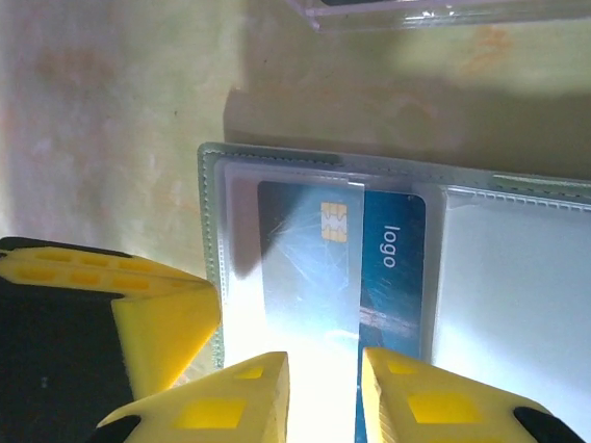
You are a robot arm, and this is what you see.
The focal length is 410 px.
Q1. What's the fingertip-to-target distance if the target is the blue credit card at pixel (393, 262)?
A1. 3 cm.

